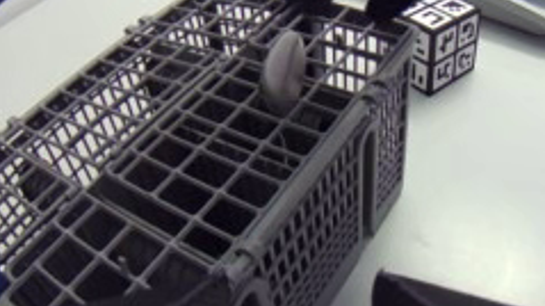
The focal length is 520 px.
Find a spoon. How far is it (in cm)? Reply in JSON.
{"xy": [283, 58], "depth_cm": 20.5}
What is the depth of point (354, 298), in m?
0.280
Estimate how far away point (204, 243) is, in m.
0.176
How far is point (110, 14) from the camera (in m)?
0.562
